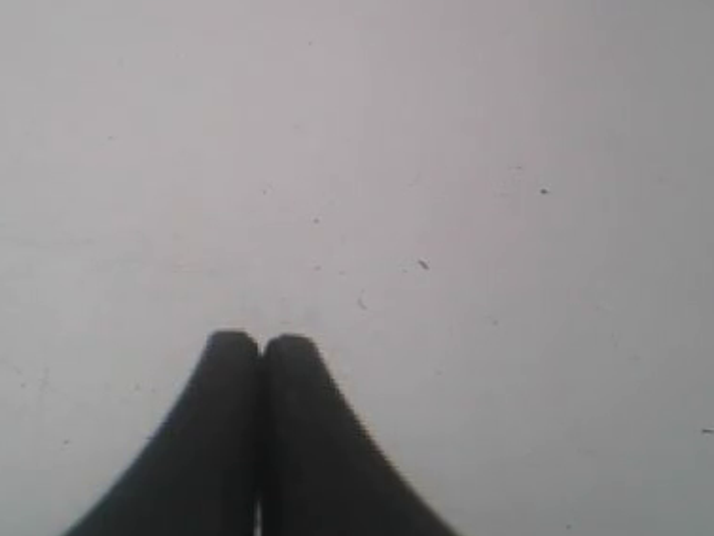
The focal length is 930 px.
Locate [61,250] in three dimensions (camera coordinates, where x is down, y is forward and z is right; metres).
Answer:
(-0.006, 0.368, -0.118)

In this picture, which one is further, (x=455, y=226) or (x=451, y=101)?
(x=451, y=101)

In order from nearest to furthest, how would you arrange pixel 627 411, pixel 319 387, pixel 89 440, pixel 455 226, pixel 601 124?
pixel 319 387 → pixel 89 440 → pixel 627 411 → pixel 455 226 → pixel 601 124

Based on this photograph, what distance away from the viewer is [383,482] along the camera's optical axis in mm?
87

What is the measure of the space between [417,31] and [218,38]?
11.7cm

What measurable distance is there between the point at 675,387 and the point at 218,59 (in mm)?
275

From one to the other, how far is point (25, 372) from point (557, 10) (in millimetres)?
397

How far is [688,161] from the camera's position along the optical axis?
0.466 meters

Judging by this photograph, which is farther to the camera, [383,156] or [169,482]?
[383,156]

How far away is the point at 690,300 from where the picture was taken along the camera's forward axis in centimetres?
39.3

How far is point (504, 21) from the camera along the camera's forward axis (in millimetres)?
556

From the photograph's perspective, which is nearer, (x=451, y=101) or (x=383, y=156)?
(x=383, y=156)

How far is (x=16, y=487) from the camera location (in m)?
0.291

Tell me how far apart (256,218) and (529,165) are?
137 millimetres

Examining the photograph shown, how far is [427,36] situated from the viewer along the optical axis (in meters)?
0.533

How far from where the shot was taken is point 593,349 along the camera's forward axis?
1.199 ft

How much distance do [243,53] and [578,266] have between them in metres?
0.214

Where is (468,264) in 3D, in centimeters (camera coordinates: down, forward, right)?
(-0.2, 39.2, 4.5)

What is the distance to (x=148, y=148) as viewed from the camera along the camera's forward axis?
42.4 centimetres

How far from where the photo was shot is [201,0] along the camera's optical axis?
538 millimetres

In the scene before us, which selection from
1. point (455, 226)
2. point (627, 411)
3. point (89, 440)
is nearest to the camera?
point (89, 440)

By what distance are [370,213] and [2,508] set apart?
193 mm

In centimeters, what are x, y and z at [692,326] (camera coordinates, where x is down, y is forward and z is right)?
(2.1, 38.2, 12.8)
